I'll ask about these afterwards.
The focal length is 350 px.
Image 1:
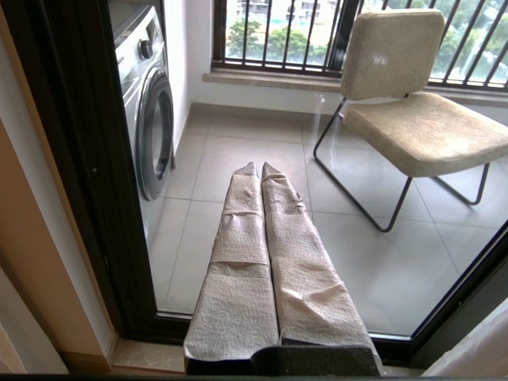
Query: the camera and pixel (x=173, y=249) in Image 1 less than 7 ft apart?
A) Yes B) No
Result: A)
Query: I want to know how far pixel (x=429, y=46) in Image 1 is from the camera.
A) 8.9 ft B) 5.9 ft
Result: B)
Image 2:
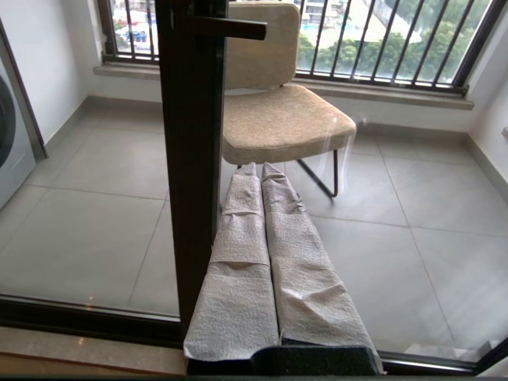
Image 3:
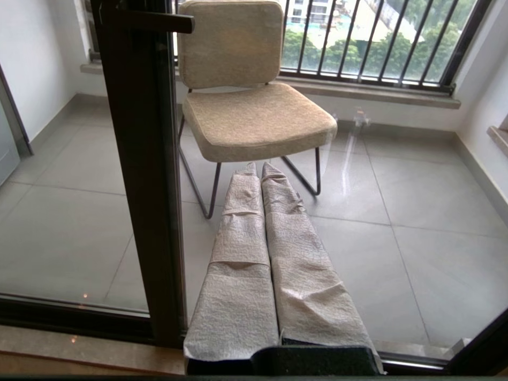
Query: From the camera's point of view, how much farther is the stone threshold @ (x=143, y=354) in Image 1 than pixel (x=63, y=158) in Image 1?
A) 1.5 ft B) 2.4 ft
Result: A)
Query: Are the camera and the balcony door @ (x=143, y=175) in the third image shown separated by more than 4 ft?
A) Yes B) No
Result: B)
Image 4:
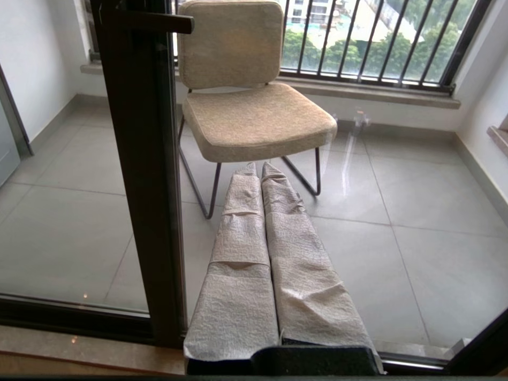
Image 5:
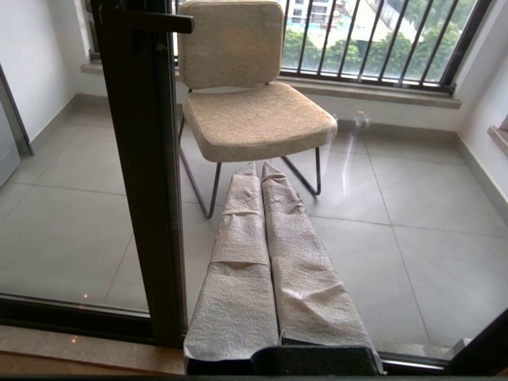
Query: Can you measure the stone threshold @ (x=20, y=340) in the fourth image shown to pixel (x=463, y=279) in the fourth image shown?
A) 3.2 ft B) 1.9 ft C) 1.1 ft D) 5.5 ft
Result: D)
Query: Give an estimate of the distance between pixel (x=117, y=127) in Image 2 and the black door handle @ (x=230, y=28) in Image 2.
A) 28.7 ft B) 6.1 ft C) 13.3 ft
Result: B)
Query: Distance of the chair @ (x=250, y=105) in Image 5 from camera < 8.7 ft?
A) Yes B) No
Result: A)
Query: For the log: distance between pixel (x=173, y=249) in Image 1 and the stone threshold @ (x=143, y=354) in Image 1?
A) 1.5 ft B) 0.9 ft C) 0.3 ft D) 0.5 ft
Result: A)
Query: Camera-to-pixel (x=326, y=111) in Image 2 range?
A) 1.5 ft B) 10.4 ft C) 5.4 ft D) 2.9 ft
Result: C)
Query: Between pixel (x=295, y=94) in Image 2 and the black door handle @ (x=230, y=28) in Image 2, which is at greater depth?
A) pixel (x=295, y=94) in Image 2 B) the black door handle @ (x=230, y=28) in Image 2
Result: A)
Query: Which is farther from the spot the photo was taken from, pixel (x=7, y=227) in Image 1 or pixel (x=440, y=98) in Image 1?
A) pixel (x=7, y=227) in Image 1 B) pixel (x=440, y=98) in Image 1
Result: B)
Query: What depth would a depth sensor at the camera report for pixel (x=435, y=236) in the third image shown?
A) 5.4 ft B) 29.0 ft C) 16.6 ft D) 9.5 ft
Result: A)
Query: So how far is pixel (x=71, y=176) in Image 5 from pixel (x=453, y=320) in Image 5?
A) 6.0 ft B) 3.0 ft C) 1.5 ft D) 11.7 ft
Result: A)
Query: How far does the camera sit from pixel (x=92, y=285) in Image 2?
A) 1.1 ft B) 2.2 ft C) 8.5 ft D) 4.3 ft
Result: D)
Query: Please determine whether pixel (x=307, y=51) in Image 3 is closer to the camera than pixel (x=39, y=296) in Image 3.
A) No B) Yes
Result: A)
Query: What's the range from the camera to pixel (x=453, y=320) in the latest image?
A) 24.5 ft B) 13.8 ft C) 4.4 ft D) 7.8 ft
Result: C)
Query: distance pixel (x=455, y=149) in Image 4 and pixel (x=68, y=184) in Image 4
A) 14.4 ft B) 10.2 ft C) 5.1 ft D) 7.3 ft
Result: D)
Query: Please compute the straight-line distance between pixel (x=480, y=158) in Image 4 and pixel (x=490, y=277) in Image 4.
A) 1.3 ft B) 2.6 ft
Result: B)
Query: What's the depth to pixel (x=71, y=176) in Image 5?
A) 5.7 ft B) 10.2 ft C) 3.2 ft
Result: A)
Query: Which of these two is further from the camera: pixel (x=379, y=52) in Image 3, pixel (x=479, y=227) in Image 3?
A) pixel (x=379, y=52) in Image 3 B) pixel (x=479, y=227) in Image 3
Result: A)
